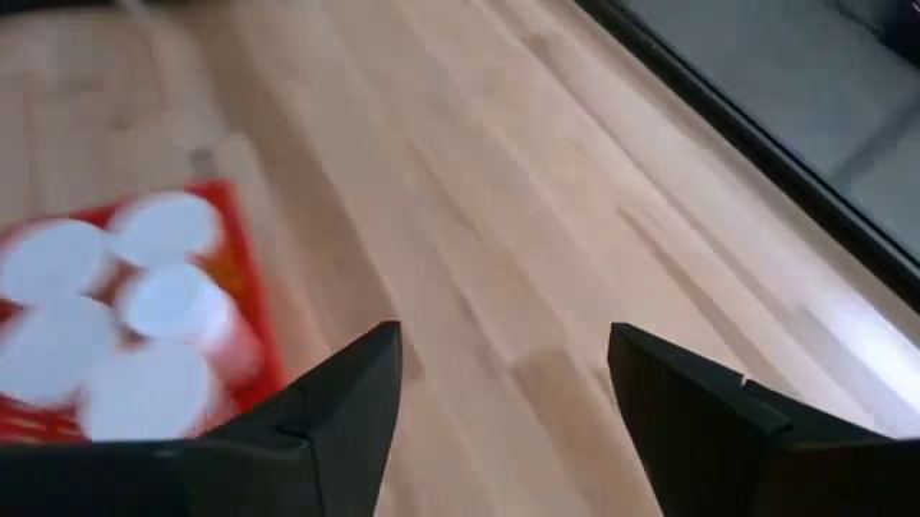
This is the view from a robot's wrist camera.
If I add a logo on one half, which half keeps it off the white cap @ [55, 260], left or right? -> Right
With the picture turned half a revolution, where would the gripper lie relative to the white cap @ [55, 260], right or left? -> Left
